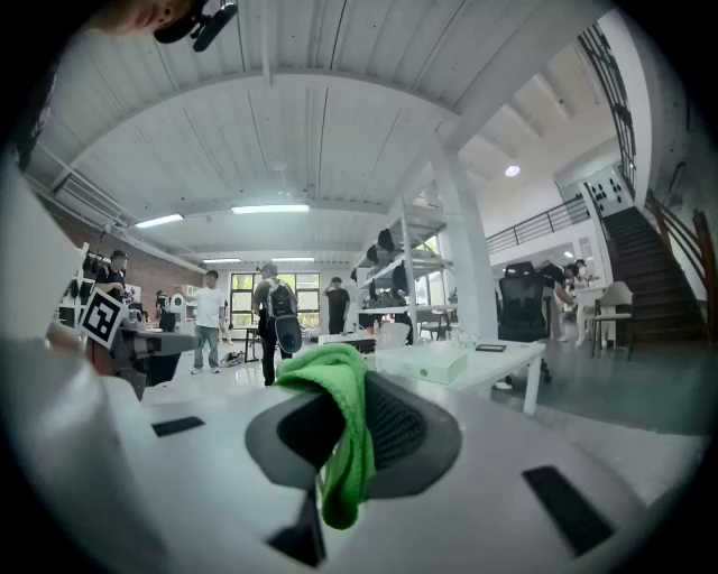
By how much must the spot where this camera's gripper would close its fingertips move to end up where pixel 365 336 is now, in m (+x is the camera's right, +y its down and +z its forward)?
(0.058, 0.629, 2.165)

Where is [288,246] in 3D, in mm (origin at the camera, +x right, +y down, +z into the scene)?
(-1860, -1068, 4051)

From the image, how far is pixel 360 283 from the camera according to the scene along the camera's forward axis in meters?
2.964

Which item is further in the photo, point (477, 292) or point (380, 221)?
point (380, 221)

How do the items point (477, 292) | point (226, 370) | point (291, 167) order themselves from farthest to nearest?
point (226, 370), point (291, 167), point (477, 292)

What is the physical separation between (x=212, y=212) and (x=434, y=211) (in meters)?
3.274

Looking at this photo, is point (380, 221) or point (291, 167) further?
point (380, 221)

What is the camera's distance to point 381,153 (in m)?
1.760

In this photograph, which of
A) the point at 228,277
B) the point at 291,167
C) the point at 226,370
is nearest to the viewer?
the point at 291,167

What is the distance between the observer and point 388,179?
2262 mm

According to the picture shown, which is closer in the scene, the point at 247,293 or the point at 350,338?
the point at 350,338

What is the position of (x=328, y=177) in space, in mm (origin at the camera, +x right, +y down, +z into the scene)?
(-477, -1576, 2135)

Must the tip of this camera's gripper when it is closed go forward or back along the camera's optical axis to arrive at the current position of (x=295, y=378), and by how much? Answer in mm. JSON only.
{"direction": "back", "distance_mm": 23}

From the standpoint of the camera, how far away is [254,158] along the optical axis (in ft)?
5.159

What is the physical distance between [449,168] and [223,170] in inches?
107.40

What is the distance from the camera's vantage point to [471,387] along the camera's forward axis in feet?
1.436

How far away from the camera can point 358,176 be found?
7.127ft

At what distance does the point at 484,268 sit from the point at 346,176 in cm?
211.1

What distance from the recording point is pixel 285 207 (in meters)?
2.172

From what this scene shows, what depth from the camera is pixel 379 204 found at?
9.420ft

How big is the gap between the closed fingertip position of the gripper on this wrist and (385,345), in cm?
141.7

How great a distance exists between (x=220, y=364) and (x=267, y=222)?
9.526ft

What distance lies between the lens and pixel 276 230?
337.2cm

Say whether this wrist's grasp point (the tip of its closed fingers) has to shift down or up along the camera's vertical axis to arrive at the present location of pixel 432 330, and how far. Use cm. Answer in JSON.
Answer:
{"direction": "down", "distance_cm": 54.6}

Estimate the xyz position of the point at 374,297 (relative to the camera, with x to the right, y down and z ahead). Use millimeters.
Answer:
(151, 120, 1995)

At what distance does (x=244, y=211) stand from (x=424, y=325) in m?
3.143

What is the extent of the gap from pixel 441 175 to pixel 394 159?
81.1cm
